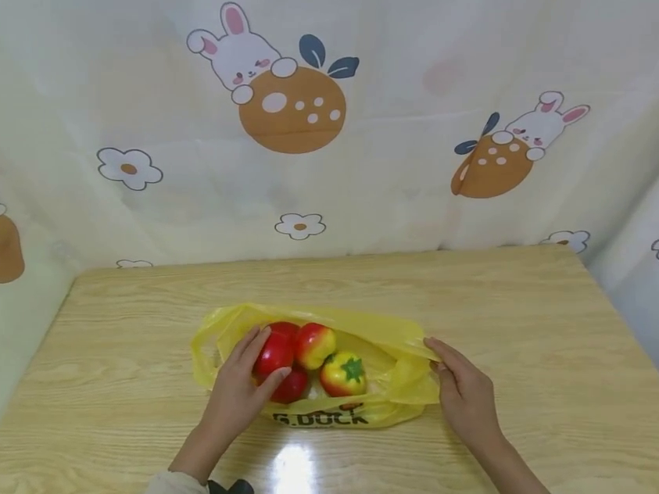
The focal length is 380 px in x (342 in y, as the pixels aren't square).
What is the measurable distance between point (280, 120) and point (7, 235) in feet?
1.652

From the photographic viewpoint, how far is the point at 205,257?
2.574 feet

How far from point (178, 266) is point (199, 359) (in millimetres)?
305

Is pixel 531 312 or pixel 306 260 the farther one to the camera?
pixel 306 260

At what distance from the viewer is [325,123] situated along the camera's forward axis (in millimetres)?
498

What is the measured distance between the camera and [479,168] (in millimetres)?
639

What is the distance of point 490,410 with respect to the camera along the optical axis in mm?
461

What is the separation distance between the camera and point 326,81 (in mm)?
449

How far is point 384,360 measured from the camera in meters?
0.637

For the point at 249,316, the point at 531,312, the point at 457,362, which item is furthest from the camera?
the point at 531,312

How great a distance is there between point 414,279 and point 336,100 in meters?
0.433

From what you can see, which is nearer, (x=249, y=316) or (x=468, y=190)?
(x=249, y=316)

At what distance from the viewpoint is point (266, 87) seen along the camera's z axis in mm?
445

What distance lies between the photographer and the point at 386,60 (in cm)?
45.2

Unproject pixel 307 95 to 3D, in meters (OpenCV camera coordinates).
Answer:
(-0.027, -0.204, 0.460)

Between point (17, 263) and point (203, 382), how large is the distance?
0.386 m

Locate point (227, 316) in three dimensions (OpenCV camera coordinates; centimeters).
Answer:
(-15.8, 12.0, 58.6)

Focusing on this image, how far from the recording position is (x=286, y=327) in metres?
0.574

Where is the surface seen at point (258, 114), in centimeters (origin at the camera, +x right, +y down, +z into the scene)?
(-9.0, -18.6, 47.6)

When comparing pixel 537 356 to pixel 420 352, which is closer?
pixel 420 352

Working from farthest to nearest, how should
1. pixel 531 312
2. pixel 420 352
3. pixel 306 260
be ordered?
pixel 306 260
pixel 531 312
pixel 420 352

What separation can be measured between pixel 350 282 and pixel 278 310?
213 millimetres

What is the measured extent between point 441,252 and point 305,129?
449mm
